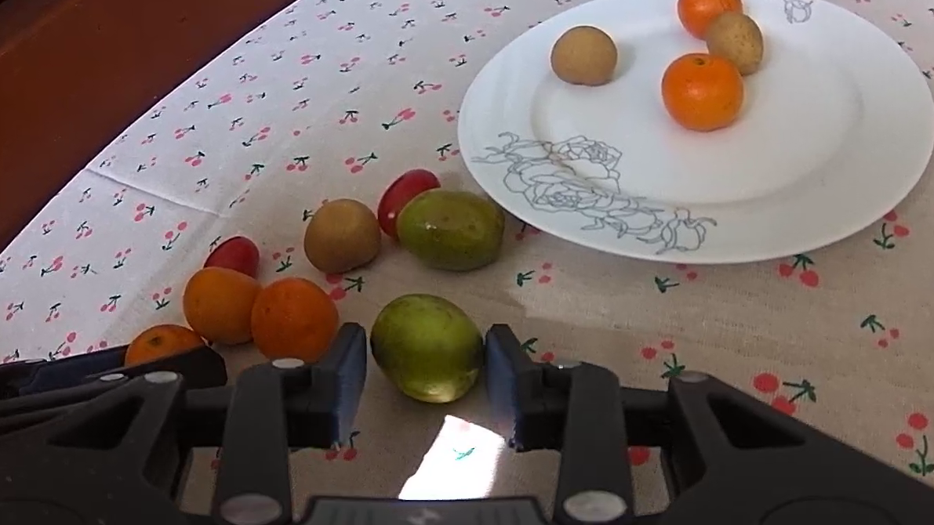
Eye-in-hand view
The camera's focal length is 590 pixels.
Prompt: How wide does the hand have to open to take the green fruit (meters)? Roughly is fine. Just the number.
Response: 0.03

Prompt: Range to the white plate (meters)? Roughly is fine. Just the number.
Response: 0.17

